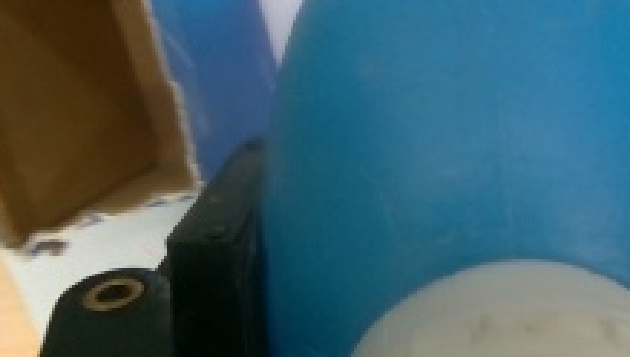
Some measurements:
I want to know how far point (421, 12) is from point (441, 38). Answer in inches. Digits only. 0.2
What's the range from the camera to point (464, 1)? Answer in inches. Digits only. 2.9
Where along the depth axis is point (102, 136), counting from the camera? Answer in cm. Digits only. 37.9
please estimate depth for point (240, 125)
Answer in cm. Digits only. 31.8
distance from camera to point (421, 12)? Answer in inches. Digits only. 3.0
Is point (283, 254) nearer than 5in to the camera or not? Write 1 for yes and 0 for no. 1
